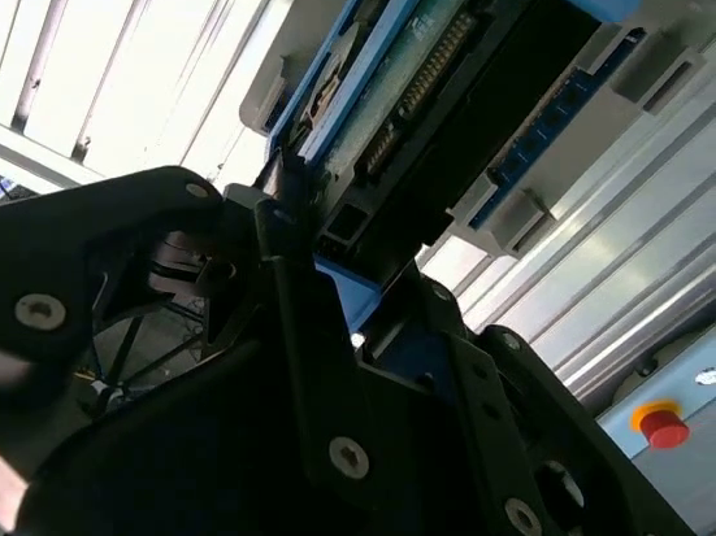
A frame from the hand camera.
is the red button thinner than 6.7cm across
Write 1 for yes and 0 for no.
1
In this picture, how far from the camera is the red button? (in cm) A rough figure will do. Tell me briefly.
Maybe 38cm.
